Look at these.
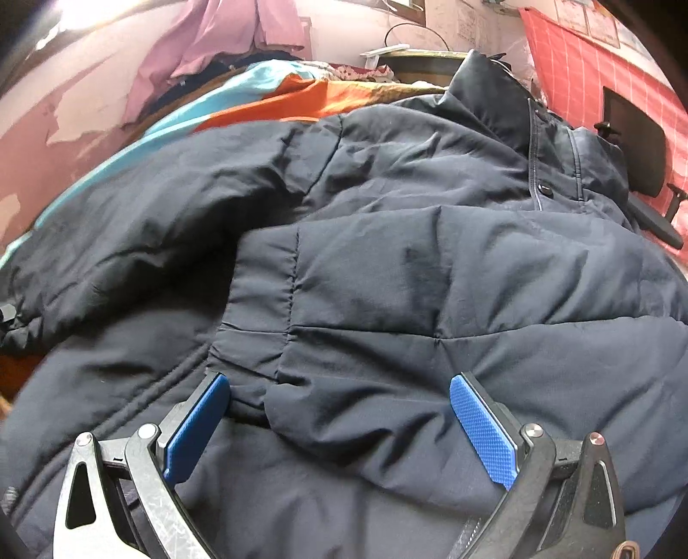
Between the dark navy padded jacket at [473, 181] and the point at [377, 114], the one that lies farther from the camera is the point at [377, 114].
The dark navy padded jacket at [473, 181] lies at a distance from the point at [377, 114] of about 13 cm.
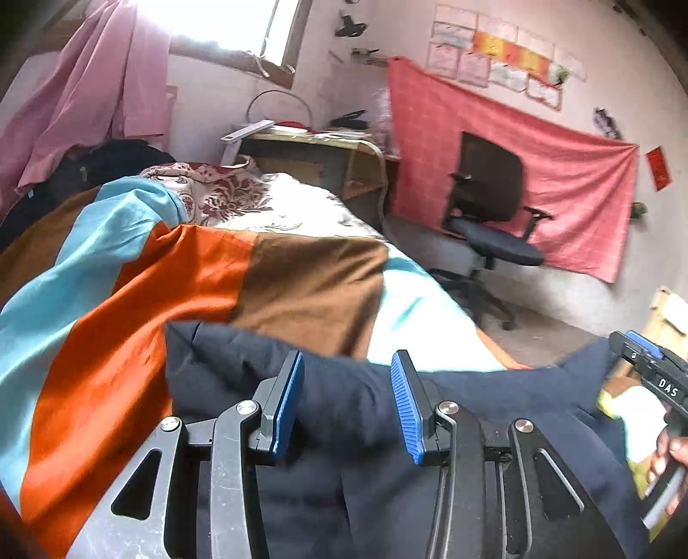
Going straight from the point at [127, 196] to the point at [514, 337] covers 165 cm.
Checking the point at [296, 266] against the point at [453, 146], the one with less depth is the point at [296, 266].
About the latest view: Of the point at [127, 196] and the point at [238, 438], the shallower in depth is the point at [238, 438].
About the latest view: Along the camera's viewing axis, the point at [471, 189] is 121 cm out.
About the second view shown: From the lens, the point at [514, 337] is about 127 cm away.
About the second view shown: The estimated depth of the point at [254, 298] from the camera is 27 cm.
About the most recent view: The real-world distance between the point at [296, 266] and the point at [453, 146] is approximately 143 cm.
